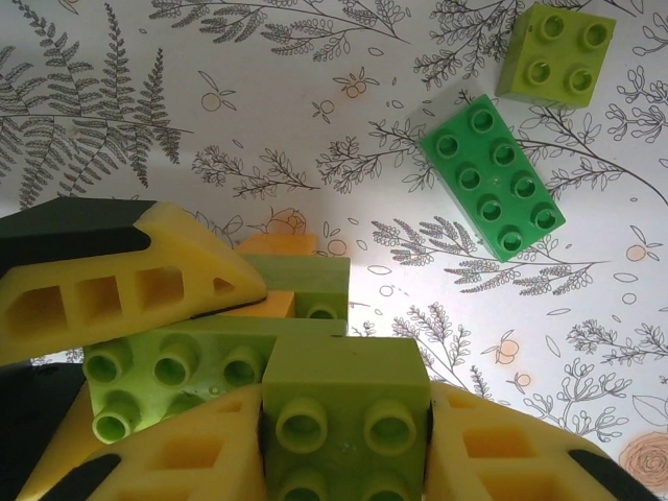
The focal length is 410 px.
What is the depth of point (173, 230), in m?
0.10
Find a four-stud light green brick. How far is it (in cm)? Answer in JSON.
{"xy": [553, 52], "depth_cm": 15.3}
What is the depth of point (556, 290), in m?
0.20
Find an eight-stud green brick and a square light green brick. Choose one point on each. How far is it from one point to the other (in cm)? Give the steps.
Eight-stud green brick: pixel (492, 177), depth: about 16.5 cm
Square light green brick: pixel (346, 402), depth: about 7.6 cm
Difference in the image plane: about 8.4 cm
Depth difference = 16.5 - 7.6 = 8.9 cm
Total distance = sqrt(difference in the image plane^2 + depth difference^2) = sqrt(8.4^2 + 8.9^2) = 12.2 cm
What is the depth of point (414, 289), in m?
0.20
